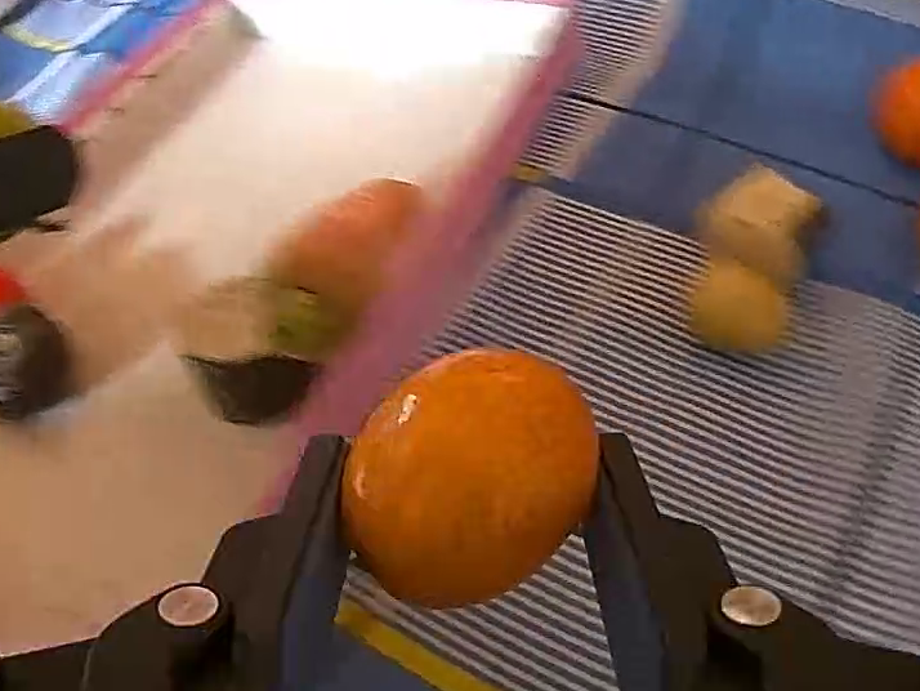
versus the orange fruit at (x=472, y=468), is the pink-rimmed tray at (x=286, y=96) farther or closer in camera depth? farther
From what you can see, is the orange fruit at (x=472, y=468) narrow enough to fit between fingers opened to 0.02 m? Answer yes or no. no
In relation to the pink-rimmed tray at (x=286, y=96), is the orange fruit at (x=472, y=468) right or left in the image? right
If the robot picked up the pink-rimmed tray at (x=286, y=96) and carried it over to the orange fruit at (x=472, y=468), would it move up or down in the image? down
